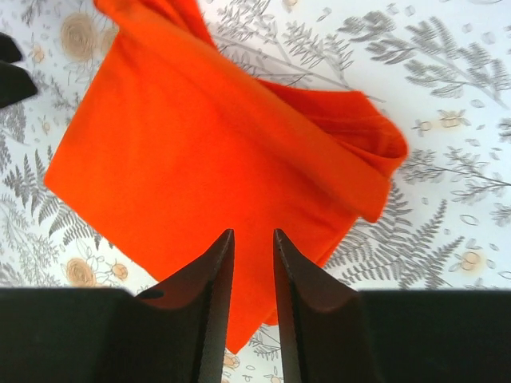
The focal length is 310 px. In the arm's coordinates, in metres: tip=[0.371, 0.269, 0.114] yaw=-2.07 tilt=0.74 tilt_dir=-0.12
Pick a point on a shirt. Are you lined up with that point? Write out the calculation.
Shirt: at (200, 152)
Where the gripper would land, going straight down: (288, 203)
Error right in the picture ≈ -0.063 m
Error up in the picture ≈ 0.035 m
Picture right, in the arm's axes = (cos(yaw), sin(yaw)) = (cos(-2.07), sin(-2.07)) = (-0.479, -0.878)
Picture up, in the arm's axes = (-sin(yaw), cos(yaw)) = (0.878, -0.479)
Move = error right × picture right + error up × picture up = -0.063 × (-0.479, -0.878) + 0.035 × (0.878, -0.479) = (0.061, 0.039) m
New position = tip + move = (0.371, 0.269) + (0.061, 0.039) = (0.432, 0.308) m
Distance to move = √(0.061² + 0.039²) = 0.072 m
Lined up (within 0.02 m)? 0.072 ≥ 0.02, so no
